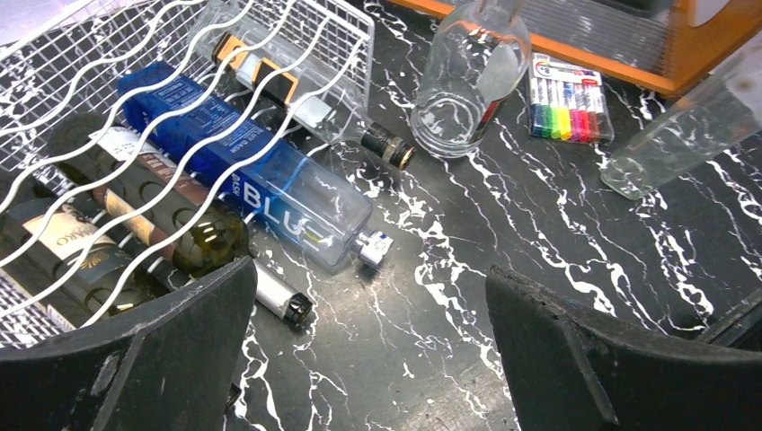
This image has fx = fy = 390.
Operator: Is the claim 'the dark bottle at <80, 296> is not on the left side of the photo' correct?
Robot: no
Operator: Consider two statements: the dark bottle at <80, 296> is to the right of the round labelled bottle at <477, 62>, and the dark bottle at <80, 296> is to the left of the round labelled bottle at <477, 62>. Which statement holds, the first claim or the second claim?
Robot: the second claim
Operator: Coming at the blue bottle at <310, 206> from the side opposite the round labelled bottle at <477, 62>: is that the left or right in the camera image?
Robot: left
Operator: With y measured downward from the top of the image, whose center has the higher y number, the dark bottle at <80, 296> or the blue bottle at <310, 206>?
Robot: the dark bottle
Operator: In a top-to-bottom list of what's in the photo, would the blue bottle at <310, 206> be placed ahead of the dark bottle at <80, 296>?
Robot: yes
